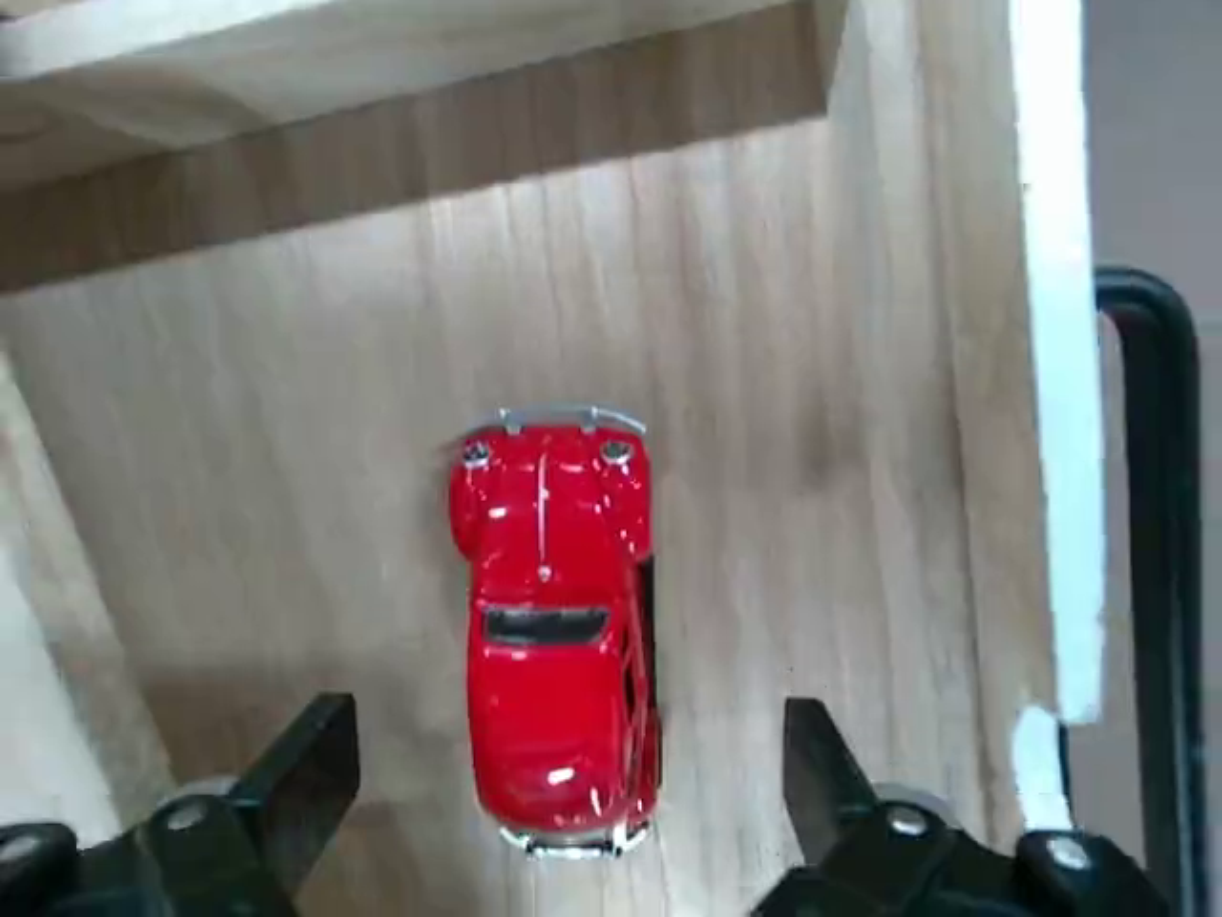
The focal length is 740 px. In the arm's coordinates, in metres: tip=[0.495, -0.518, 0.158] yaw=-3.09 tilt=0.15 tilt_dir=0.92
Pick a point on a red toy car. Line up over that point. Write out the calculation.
Red toy car: pixel (552, 642)
Spot straight below the gripper: (575, 709)
Error right in the picture ~ -0.003 m
Error up in the picture ~ 0.018 m
Picture right, in the arm's axes = (cos(yaw), sin(yaw)) = (cos(-3.09), sin(-3.09)) = (-0.999, -0.052)
Picture up, in the arm's axes = (-sin(yaw), cos(yaw)) = (0.052, -0.999)
Move = error right * picture right + error up * picture up = -0.003 * (-0.999, -0.052) + 0.018 * (0.052, -0.999) = (0.004, -0.018) m
New position = tip + move = (0.495, -0.518) + (0.004, -0.018) = (0.499, -0.536) m
Length of the move = sqrt(0.004**2 + (-0.018)**2) = 0.018 m
Lined up before moving (within 0.02 m)? 0.018 < 0.02, so yes
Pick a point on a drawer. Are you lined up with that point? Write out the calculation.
Drawer: pixel (764, 381)
Spot straight below the gripper: (575, 709)
Error right in the picture ~ 0.039 m
Error up in the picture ~ 0.065 m
Picture right, in the arm's axes = (cos(yaw), sin(yaw)) = (cos(-3.09), sin(-3.09)) = (-0.999, -0.052)
Picture up, in the arm's axes = (-sin(yaw), cos(yaw)) = (0.052, -0.999)
Move = error right * picture right + error up * picture up = 0.039 * (-0.999, -0.052) + 0.065 * (0.052, -0.999) = (-0.036, -0.067) m
New position = tip + move = (0.495, -0.518) + (-0.036, -0.067) = (0.459, -0.585) m
Length of the move = sqrt((-0.036)**2 + (-0.067)**2) = 0.076 m
Lined up (within 0.02 m)? 0.076 >= 0.02, so no
